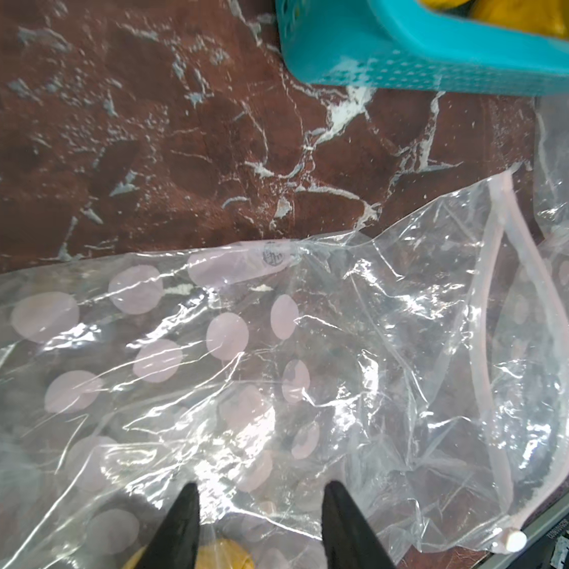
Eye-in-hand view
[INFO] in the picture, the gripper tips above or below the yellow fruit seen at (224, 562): above
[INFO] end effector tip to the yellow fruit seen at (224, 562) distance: 0.132 metres
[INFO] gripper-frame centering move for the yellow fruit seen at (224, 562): 0.022 metres left, then 0.122 metres down
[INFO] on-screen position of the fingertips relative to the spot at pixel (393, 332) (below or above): below
